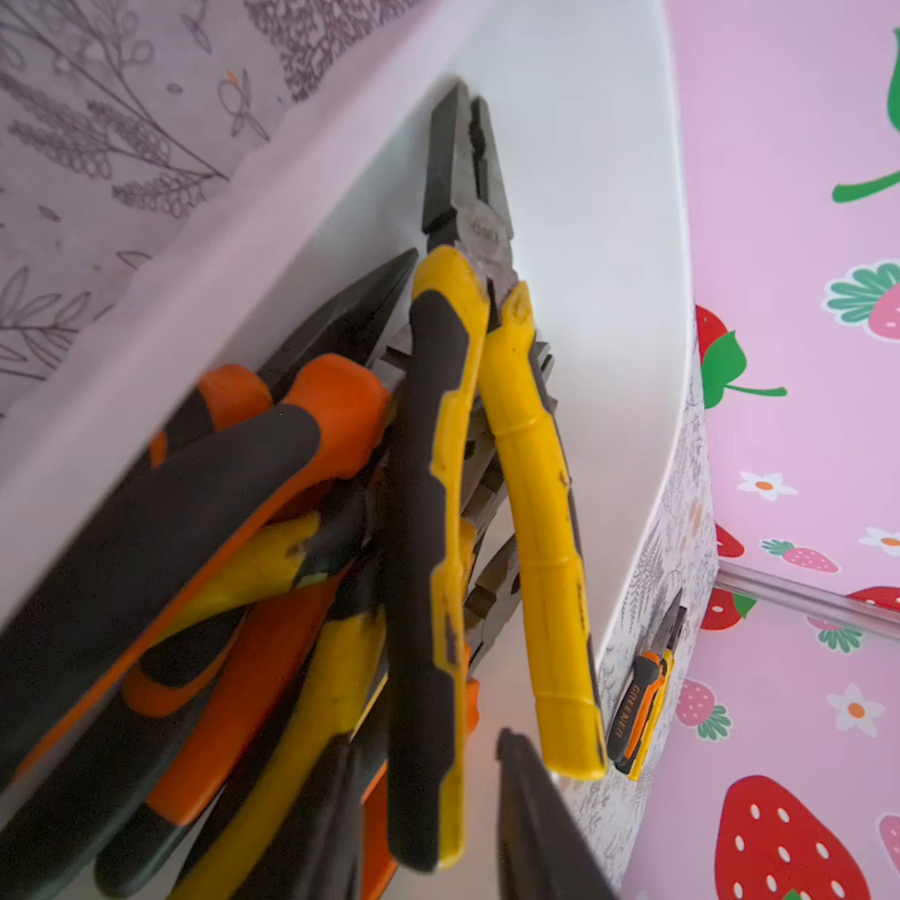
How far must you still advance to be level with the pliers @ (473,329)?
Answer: Roughly 1.4 inches ahead of the tips.
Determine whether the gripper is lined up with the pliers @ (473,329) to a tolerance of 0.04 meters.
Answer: Nope.
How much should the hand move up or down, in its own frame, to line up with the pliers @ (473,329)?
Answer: It's 2.6 inches up in the gripper's frame.
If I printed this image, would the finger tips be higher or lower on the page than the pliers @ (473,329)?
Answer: The finger tips are lower in the image.
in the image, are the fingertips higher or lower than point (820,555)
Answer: In the image, the fingertips appear lower than point (820,555).
